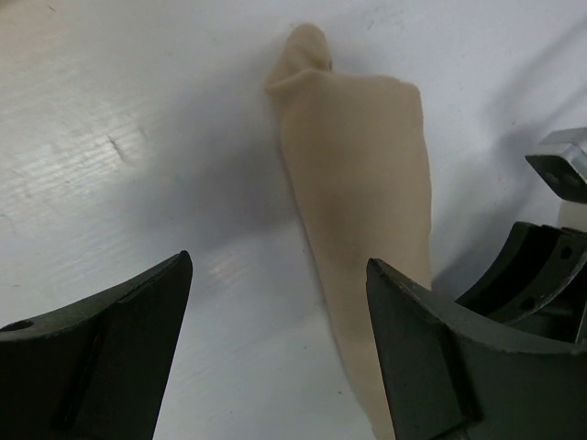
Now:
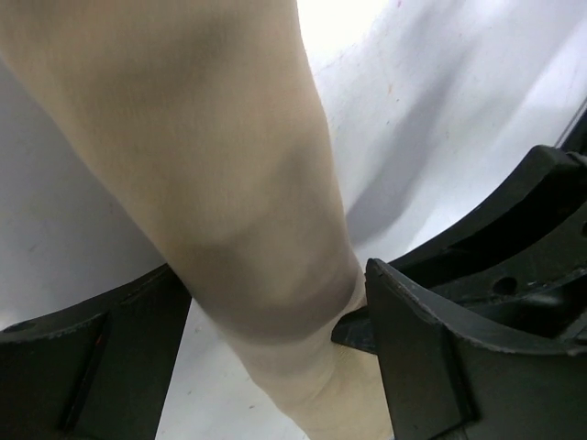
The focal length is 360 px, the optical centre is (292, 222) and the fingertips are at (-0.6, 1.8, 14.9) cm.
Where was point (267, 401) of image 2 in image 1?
[350, 394]
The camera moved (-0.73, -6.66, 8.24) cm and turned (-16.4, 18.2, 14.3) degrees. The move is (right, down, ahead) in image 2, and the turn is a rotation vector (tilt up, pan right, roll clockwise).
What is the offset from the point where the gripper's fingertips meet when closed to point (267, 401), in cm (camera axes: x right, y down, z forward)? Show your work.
In image 1: (350, 394)
Lens distortion: small
With the camera's turn undone = (350, 394) rotated by (16.4, -18.2, -14.3) degrees = (260, 275)
Shift in y = 275 − 401 = -126 px
Pixels from centre = 275 − 222 = 53 px
Depth = (focal length × move down − pixels from centre × move ahead) / shift = (360 × (-6.66) − 53 × 8.24) / (-126) = (-2397.6 − 436.72) / (-126) = -2834.32 / (-126) = 22.5 cm
Right of the camera = (x − centre x) × depth / focal length = (267 − 292) × 22.5 / 360 = -1.6 cm
Down from the camera = (y − centre y) × depth / focal length = (401 − 222) × 22.5 / 360 = 11.2 cm
Offset = (right, down, depth) − fingertips = (-1.6, 11.2, 22.5) − (-0.6, 1.8, 14.9) = (-1.0, 9.4, 7.6) cm
Between the fingers? no
